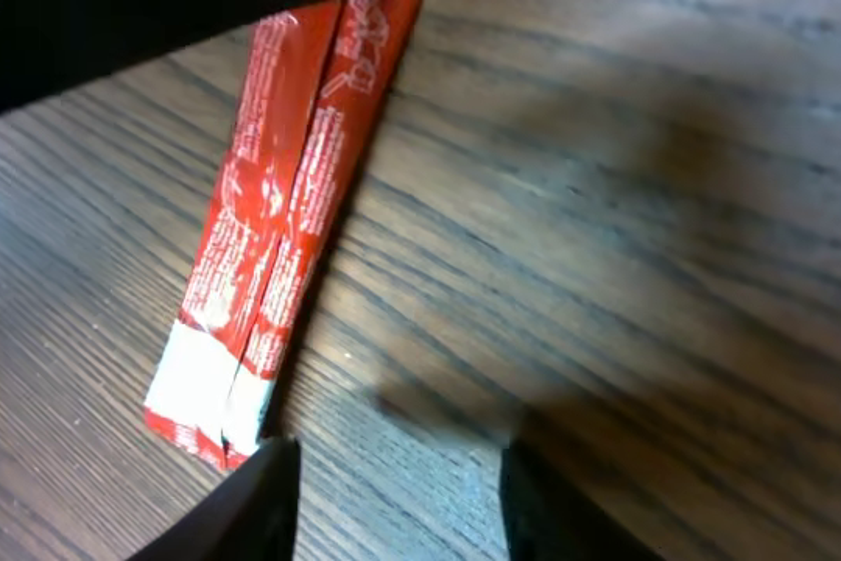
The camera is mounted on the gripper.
1. The red stick packet near (327, 45) — how much sideways and how much up or down to line up? Round it. Spell it out.
One centimetre left; seven centimetres up.
2. How far must you still advance to be level with the red stick packet near (327, 45)? Round it. Spell it out.
Three centimetres.
